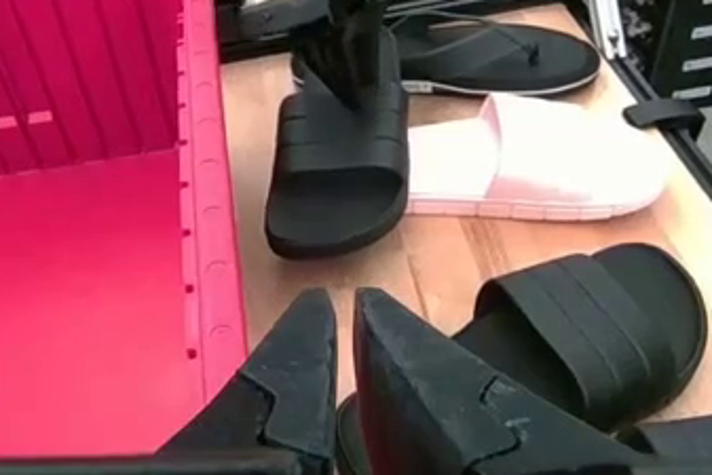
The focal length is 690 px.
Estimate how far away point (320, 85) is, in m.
0.562
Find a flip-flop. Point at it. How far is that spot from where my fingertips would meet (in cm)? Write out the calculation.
Where the fingertips would meet: at (341, 309), depth ~ 11.0 cm
Flip-flop: at (590, 324), depth ~ 39.8 cm
Ahead = object depth - fingertip depth = 39.8 - 11.0 = 28.8 cm
Right of the fingertips ~ 17.3 cm
Down from the fingertips ~ 5.9 cm
Total distance = sqrt(ahead**2 + right**2 + down**2) = sqrt(28.8**2 + 17.3**2 + 5.9**2) = 34.1 cm
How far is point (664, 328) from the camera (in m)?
0.409
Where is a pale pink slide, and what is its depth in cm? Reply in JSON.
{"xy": [541, 161], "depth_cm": 50.2}
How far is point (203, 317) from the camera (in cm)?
27.0
